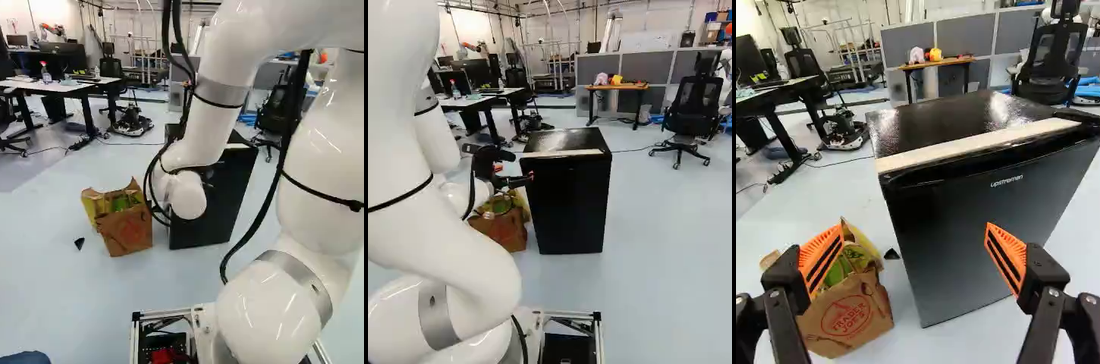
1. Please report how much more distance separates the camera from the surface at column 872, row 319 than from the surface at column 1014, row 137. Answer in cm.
About 34.0 cm further away.
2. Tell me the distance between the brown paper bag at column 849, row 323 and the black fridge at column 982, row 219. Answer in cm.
Somewhere around 65.5 cm.
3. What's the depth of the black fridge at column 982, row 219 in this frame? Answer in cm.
I'd estimate 39.7 cm.
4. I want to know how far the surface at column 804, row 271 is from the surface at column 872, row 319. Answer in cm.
approx 76.3 cm
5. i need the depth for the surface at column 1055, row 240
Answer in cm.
The surface at column 1055, row 240 sits about 100.1 cm away.
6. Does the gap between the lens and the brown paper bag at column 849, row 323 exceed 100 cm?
no
